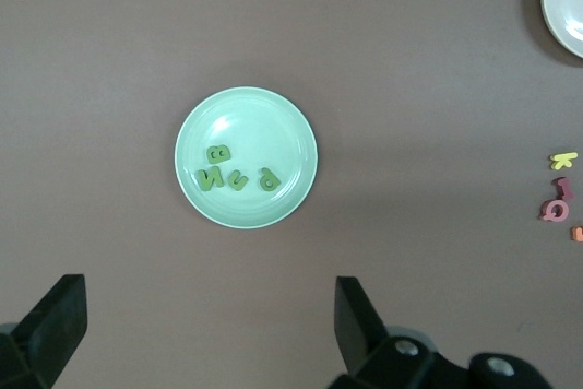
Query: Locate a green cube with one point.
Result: not found
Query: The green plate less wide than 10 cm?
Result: no
